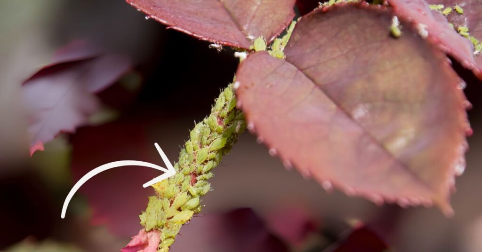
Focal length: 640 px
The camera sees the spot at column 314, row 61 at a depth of 3.8 inches.
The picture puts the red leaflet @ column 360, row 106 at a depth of 3.5 inches.
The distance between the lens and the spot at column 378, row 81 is 3.5 inches.
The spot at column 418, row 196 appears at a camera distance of 3.1 inches.
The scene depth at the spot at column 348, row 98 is 3.5 inches.
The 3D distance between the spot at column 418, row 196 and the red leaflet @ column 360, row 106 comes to 0.6 inches.
